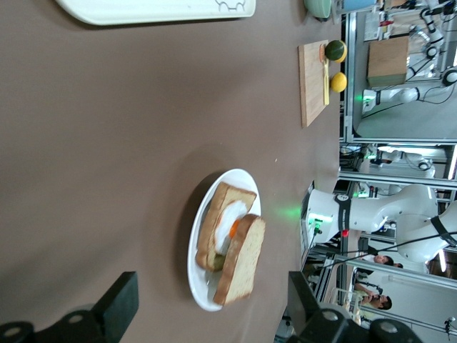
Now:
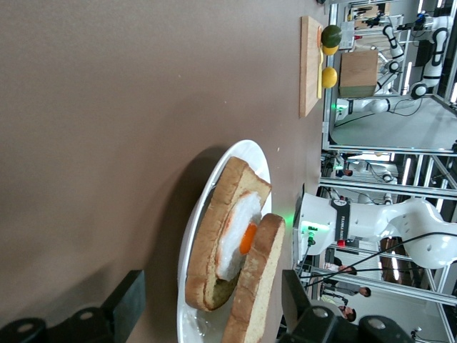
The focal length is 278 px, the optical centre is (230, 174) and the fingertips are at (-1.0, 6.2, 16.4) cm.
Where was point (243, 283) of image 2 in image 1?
[229, 255]
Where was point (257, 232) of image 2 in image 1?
[238, 225]
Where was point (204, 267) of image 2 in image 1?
[206, 246]
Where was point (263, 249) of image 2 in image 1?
[241, 235]
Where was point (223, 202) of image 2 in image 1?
[216, 208]
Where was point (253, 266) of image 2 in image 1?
[234, 246]
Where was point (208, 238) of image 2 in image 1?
[208, 229]
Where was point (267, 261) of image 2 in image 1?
[244, 243]
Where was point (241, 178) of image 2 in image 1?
[226, 194]
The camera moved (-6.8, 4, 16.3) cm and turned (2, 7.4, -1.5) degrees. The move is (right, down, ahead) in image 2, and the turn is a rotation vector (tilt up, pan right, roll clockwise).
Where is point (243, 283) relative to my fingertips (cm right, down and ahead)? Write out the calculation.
Match in image 1: (229, 255)
Lens distortion: small
Corrected for the turn = (229, 255) rotated by (-2, -7.4, 1.5) degrees = (190, 266)
Shift in x = 190 − 243 = -53 px
Pixels from centre = 190 − 230 = -40 px
Depth = (focal length × move right − pixels from centre × move ahead) / shift = (278 × (-6.8) − (-40) × 16.3) / (-53) = (-1890.4 − (-652)) / (-53) = -1238.4 / (-53) = 23.4 cm
Right of the camera = (x − centre x) × depth / focal length = (243 − 230) × 23.4 / 278 = 1.1 cm
Down from the camera = (y − centre y) × depth / focal length = (283 − 174) × 23.4 / 278 = 9.2 cm
From the fingertips = (right, down, depth) − fingertips = (1.1, 9.2, 23.4) − (-1.0, 6.2, 16.4) = (2.1, 3.0, 7.0) cm
If I closed now, would that point be between the fingertips? no
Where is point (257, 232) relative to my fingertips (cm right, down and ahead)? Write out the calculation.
Match in image 1: (238, 225)
Lens distortion: small
Corrected for the turn = (238, 225) rotated by (-2, -7.4, 1.5) degrees = (200, 235)
Shift in x = 200 − 257 = -57 px
Pixels from centre = 200 − 230 = -30 px
Depth = (focal length × move right − pixels from centre × move ahead) / shift = (278 × (-6.8) − (-30) × 16.3) / (-57) = (-1890.4 − (-489)) / (-57) = -1401.4 / (-57) = 24.6 cm
Right of the camera = (x − centre x) × depth / focal length = (257 − 230) × 24.6 / 278 = 2.4 cm
Down from the camera = (y − centre y) × depth / focal length = (232 − 174) × 24.6 / 278 = 5.1 cm
From the fingertips = (right, down, depth) − fingertips = (2.4, 5.1, 24.6) − (-1.0, 6.2, 16.4) = (3.4, -1.1, 8.2) cm
If I closed now, would that point be between the fingertips? no
